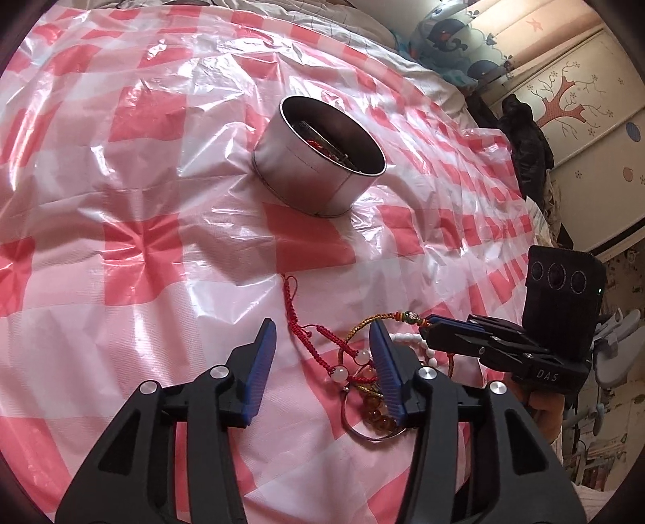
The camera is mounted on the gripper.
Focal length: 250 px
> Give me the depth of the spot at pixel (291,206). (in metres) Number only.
0.175
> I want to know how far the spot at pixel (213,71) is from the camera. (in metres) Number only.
0.164
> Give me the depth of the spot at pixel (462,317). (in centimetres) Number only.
23.1
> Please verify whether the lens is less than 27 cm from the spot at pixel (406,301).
yep
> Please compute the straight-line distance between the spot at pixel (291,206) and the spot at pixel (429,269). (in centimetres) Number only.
16.1
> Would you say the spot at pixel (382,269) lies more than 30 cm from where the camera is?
nope
